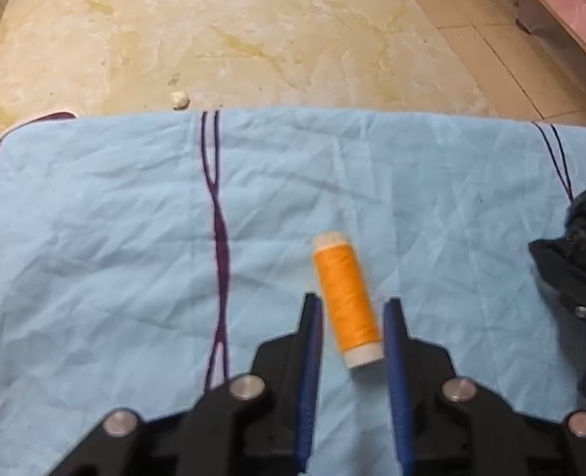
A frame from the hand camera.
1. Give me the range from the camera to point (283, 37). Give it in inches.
approx. 51.1 in
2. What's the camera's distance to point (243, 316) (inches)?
approx. 6.8 in
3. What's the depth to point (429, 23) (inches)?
approx. 54.5 in
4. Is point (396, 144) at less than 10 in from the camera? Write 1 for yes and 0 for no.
1
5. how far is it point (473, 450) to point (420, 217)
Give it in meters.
approx. 0.147 m
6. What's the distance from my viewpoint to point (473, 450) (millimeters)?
approx. 60 mm
